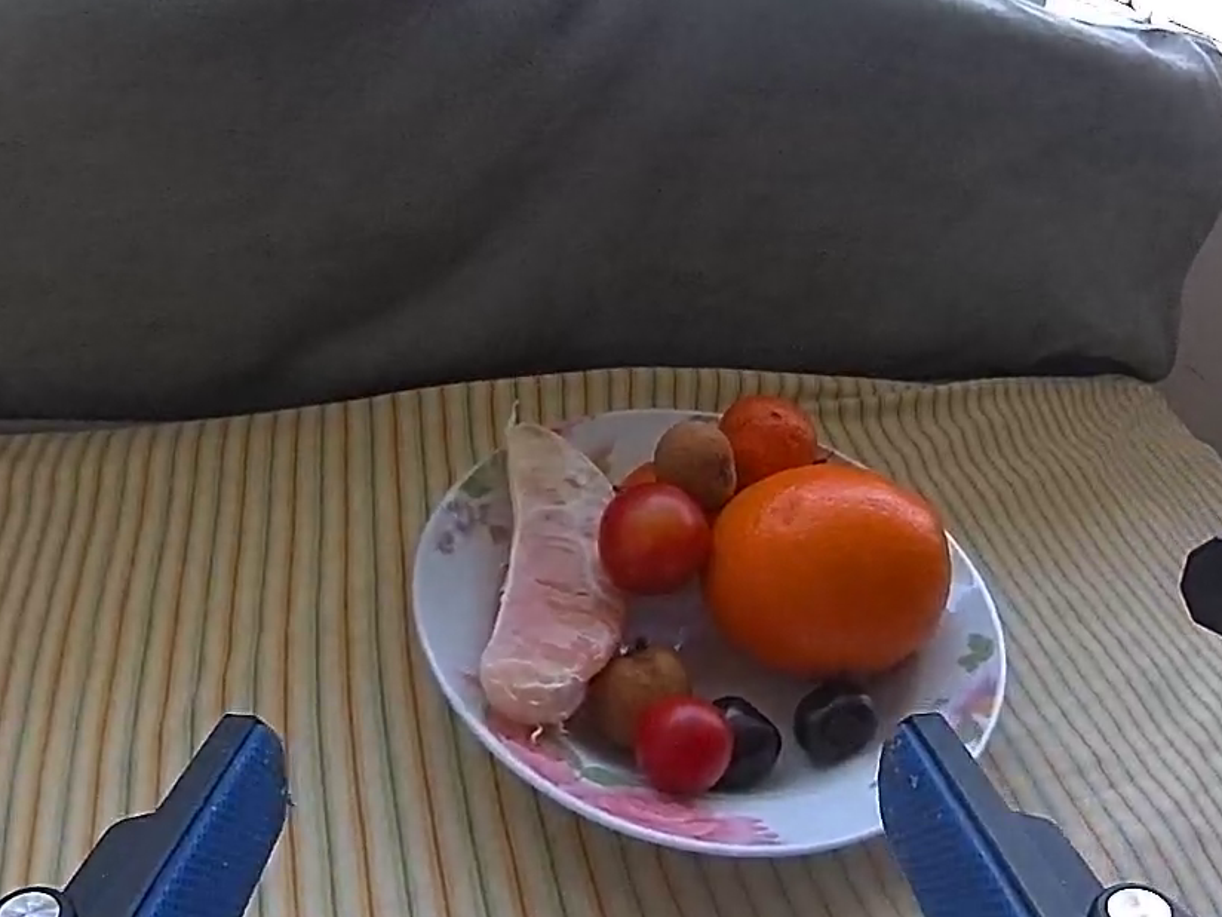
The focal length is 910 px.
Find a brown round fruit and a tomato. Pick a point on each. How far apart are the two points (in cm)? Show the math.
Brown round fruit: at (645, 677), depth ≈ 23.9 cm
Tomato: at (654, 530), depth ≈ 25.0 cm
Difference across the image ≈ 3.9 cm
Depth difference = 25.0 − 23.9 = 1.1 cm
Straight-line distance = √(difference across the image² + depth difference²) = √(3.9² + 1.1²) = 4.1 cm
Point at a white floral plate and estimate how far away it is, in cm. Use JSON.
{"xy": [803, 810], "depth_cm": 21.3}
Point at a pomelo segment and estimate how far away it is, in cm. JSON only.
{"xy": [564, 618], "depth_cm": 24.5}
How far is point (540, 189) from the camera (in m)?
0.323
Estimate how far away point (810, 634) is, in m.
0.242
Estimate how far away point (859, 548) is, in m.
0.241
